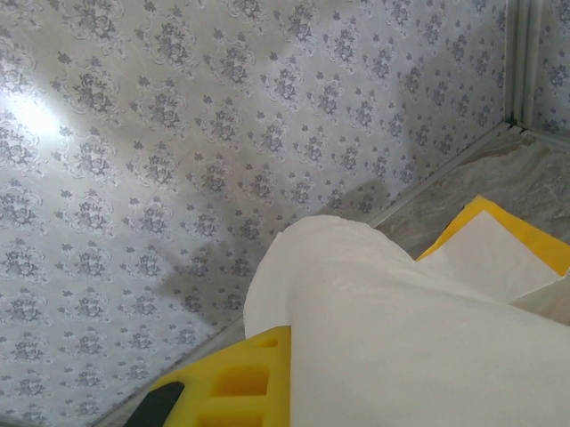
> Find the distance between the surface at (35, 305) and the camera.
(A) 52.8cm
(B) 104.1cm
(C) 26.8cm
(A)
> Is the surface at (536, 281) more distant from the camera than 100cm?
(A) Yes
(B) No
(B)
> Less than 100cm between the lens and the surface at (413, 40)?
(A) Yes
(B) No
(A)
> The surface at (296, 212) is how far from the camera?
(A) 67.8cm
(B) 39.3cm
(A)
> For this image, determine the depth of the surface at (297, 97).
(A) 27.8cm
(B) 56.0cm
(B)
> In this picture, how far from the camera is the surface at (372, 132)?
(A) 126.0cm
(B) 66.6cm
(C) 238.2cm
(B)
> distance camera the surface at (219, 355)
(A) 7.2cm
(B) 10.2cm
(A)
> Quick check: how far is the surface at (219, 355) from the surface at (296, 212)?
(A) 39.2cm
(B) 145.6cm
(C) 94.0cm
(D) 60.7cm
(D)
